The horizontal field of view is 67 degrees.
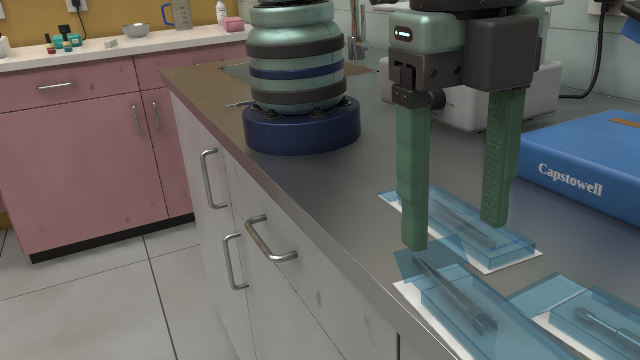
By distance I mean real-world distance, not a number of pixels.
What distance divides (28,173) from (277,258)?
171.8 centimetres

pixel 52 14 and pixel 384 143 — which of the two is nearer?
pixel 384 143

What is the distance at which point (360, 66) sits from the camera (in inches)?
47.45

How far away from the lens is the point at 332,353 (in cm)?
59.0

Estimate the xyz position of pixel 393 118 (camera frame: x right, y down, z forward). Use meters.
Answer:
(0.119, -0.100, 0.786)

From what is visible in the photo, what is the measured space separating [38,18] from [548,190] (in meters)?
2.41

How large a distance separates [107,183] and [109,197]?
0.07m

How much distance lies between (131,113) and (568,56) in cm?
168.7

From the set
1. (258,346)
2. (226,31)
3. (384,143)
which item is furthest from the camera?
(226,31)

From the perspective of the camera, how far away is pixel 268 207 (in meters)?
0.70

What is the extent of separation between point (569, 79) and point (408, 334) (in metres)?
0.70

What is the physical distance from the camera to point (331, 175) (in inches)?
23.25

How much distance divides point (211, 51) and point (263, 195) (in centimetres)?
152.2

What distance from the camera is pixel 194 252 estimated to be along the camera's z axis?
210.7 cm

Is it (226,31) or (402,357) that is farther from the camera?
(226,31)

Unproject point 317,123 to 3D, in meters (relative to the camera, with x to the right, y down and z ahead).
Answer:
(-0.003, -0.075, 0.644)

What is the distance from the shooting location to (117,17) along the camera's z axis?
234.7 cm

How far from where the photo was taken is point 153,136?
2086mm

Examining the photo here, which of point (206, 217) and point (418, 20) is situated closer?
point (418, 20)

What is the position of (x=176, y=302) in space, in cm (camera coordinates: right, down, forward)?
(-53.1, 45.3, 179.1)

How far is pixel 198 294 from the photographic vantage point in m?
1.83

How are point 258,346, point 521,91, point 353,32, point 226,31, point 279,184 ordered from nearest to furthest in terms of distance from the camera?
1. point 521,91
2. point 279,184
3. point 258,346
4. point 353,32
5. point 226,31

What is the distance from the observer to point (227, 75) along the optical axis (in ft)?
4.02
